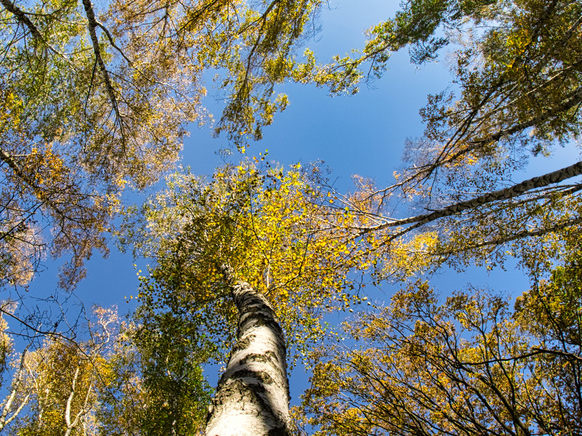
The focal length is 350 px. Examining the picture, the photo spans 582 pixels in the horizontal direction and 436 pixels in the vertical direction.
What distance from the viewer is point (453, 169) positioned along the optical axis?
705cm

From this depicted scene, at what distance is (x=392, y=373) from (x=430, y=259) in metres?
2.90

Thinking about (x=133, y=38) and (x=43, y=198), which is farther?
(x=133, y=38)

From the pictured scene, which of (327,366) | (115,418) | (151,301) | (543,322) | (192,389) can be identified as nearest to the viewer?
(543,322)

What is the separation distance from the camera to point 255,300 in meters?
4.77

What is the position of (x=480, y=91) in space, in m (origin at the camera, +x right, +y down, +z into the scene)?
(2.74, -1.85, 5.30)

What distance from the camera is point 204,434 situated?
6.98 feet

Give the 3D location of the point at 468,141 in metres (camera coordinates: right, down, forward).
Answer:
(3.22, -1.42, 6.65)

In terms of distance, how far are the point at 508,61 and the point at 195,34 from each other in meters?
5.61

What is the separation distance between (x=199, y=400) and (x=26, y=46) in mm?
8819

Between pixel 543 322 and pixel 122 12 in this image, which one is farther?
pixel 122 12

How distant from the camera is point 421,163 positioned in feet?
25.1

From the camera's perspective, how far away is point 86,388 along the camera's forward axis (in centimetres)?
1032

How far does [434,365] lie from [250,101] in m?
6.04

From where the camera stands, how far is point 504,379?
218 inches

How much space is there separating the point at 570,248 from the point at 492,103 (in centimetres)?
255

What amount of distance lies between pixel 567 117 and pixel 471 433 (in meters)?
4.90

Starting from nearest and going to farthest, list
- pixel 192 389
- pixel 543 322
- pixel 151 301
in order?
pixel 543 322, pixel 151 301, pixel 192 389

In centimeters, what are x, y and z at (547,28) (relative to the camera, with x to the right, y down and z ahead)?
(331, -248, 477)

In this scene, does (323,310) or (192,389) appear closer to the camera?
(323,310)

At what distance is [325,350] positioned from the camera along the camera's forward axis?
6453 millimetres

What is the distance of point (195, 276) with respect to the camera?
23.6 ft

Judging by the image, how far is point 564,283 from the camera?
500cm
